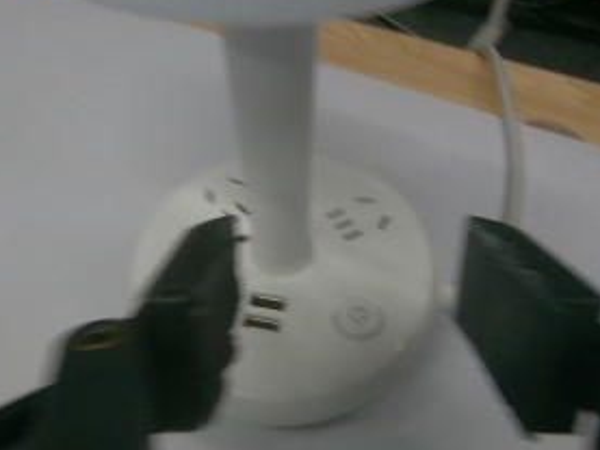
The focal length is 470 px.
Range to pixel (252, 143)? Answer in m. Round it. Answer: It's about 0.13 metres away.
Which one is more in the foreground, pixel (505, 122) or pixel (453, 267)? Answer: Pixel (453, 267) is in front.
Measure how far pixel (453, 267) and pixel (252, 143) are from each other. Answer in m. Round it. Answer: Straight line: 0.12 metres.
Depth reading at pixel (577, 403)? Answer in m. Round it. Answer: Approximately 0.07 metres.
